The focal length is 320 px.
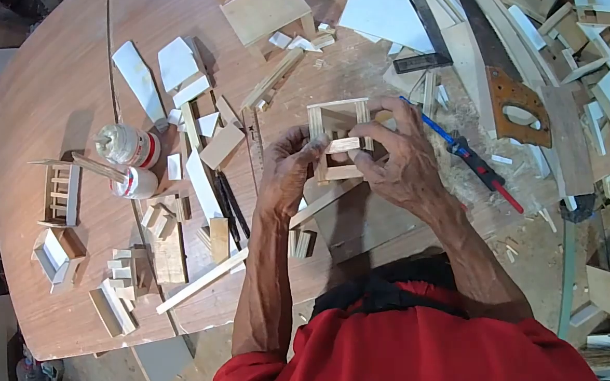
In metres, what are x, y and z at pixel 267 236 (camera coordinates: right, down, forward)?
(-0.046, 0.057, 0.390)

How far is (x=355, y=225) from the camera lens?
52.9 cm

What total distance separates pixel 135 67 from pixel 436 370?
0.822m

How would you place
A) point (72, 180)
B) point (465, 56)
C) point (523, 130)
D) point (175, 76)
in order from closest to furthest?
1. point (523, 130)
2. point (465, 56)
3. point (175, 76)
4. point (72, 180)

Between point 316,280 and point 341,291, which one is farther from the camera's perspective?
point 316,280

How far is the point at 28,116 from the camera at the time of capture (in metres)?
0.784

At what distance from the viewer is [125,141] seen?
20.58 inches

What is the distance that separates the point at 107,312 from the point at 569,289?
182.6 cm

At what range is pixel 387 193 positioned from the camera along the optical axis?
35.8 cm

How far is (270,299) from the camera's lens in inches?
15.19

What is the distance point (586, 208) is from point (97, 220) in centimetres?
188.7

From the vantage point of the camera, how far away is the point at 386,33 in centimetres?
54.7

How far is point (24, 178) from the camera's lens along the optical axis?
78.3 centimetres

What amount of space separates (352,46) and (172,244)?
0.529 m

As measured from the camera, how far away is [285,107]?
0.584m

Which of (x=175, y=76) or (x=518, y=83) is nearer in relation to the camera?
(x=518, y=83)

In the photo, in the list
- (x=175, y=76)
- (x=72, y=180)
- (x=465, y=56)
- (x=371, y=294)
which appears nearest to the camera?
(x=371, y=294)

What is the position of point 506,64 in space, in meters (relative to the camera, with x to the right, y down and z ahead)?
(0.366, -0.240, 0.470)

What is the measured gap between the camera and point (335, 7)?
584 mm

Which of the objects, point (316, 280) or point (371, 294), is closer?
point (371, 294)

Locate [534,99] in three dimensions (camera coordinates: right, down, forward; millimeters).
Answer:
(410, -173, 450)

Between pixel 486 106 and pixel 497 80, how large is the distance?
0.187 ft

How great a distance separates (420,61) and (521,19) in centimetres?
28.5
